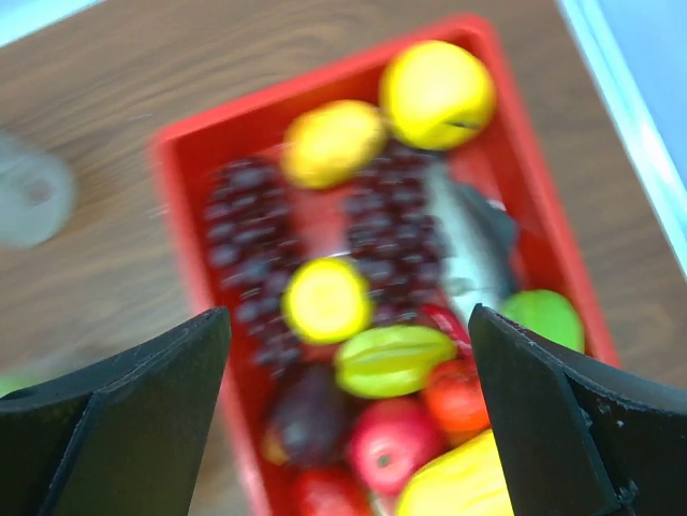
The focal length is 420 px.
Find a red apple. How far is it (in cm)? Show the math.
Location: (397, 438)
Edge pixels: (358, 474), (425, 410)
Size in the image = √((425 − 358)² + (474 − 410)²) = 93 px
Actual size ≈ 7.2 cm
Depth = focal length × actual size ÷ size in the image = 420 × 7.2 ÷ 93 = 32.5 cm
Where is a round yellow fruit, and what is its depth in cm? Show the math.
Location: (437, 96)
Edge pixels: (388, 118), (486, 69)
Size in the image = √((486 − 388)² + (118 − 69)²) = 110 px
Actual size ≈ 8.2 cm
Depth = focal length × actual size ÷ size in the image = 420 × 8.2 ÷ 110 = 31.3 cm
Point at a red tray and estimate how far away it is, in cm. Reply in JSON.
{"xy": [501, 161], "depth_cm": 35.6}
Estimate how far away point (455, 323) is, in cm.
36.8
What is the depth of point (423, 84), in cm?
31.5
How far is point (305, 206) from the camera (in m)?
0.41
